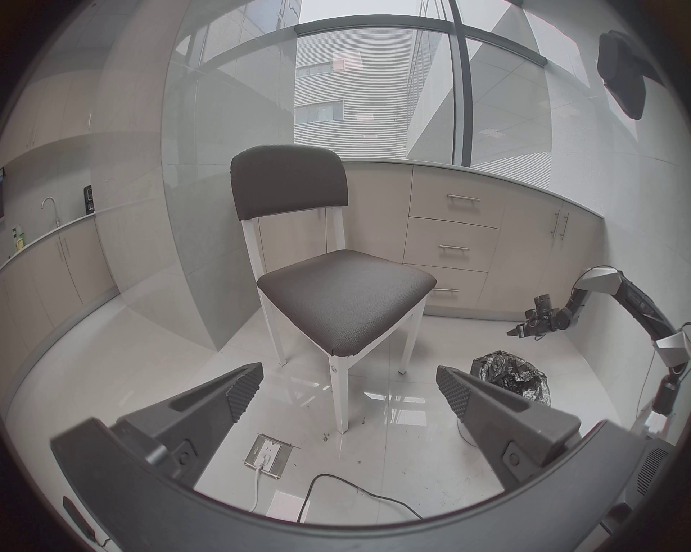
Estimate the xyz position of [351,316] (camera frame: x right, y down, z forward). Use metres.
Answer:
(0.012, 0.074, 0.338)

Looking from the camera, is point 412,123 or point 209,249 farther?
point 412,123

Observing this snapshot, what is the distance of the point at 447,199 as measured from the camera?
704 mm

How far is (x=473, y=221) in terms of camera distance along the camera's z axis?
2.352 ft

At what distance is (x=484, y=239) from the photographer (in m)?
0.735

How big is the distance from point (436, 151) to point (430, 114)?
0.871 feet

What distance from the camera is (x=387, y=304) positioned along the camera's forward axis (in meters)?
0.370

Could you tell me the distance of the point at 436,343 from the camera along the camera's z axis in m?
0.839

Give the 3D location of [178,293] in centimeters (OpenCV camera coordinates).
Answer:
(-69.7, 7.3, 62.2)

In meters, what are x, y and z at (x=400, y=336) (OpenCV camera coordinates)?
(0.285, 0.304, 0.899)

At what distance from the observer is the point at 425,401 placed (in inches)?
22.49

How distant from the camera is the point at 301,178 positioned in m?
0.508

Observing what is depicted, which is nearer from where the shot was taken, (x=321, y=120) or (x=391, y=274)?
(x=391, y=274)

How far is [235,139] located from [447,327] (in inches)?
56.58

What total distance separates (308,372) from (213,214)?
30.11 inches

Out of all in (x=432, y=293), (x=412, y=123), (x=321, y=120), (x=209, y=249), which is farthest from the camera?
(x=321, y=120)

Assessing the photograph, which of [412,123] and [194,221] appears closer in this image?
[194,221]

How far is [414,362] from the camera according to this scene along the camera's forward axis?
29.32 inches

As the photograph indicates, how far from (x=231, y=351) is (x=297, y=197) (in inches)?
29.84

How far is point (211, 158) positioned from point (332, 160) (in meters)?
0.502

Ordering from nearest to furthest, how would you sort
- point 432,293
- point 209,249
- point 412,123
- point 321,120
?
1. point 209,249
2. point 432,293
3. point 412,123
4. point 321,120

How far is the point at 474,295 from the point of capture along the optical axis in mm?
868

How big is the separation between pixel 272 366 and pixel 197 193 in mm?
758
